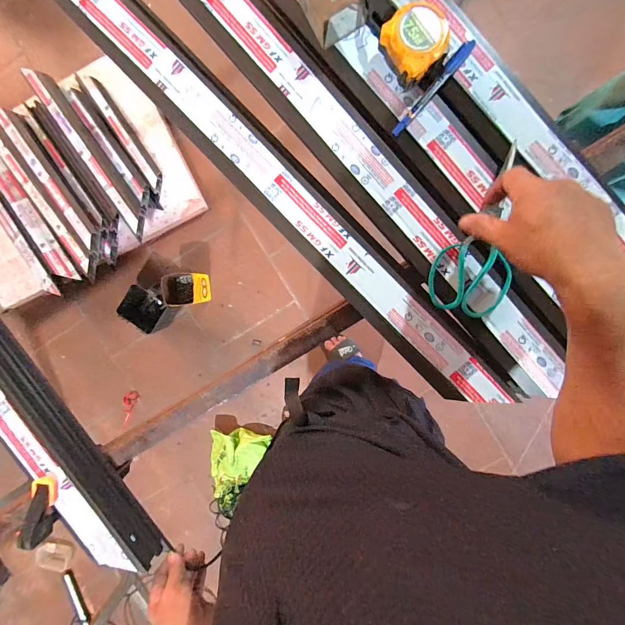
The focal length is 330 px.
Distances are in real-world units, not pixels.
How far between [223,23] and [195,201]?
2.991ft

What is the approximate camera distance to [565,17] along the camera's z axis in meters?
1.355

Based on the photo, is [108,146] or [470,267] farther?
[108,146]

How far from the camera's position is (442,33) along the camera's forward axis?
0.374m

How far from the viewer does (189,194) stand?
1262 mm

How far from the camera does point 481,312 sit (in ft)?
1.391

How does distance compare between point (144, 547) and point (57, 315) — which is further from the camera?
point (57, 315)

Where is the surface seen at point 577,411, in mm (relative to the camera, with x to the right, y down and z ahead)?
(243, 91, 300)

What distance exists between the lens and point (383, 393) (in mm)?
501

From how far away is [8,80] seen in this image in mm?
1308

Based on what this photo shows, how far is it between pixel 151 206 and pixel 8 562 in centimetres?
169.5

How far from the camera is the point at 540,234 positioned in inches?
10.97

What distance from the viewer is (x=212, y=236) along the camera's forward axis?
4.354 ft

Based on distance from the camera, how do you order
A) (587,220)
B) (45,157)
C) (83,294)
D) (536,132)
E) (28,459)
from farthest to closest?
(83,294)
(45,157)
(28,459)
(536,132)
(587,220)

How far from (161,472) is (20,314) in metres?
0.893

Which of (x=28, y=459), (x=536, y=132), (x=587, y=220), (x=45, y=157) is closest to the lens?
(x=587, y=220)

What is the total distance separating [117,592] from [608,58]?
287.3cm

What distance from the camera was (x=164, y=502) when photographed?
1.402 m

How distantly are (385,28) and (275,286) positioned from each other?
0.998m

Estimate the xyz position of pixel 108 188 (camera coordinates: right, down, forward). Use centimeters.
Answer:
(-71.6, -43.6, 115.1)

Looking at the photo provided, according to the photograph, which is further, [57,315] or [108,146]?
[57,315]

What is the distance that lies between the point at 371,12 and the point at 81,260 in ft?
4.003

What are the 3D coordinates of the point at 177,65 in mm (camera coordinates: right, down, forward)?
(-177, -323, 429)
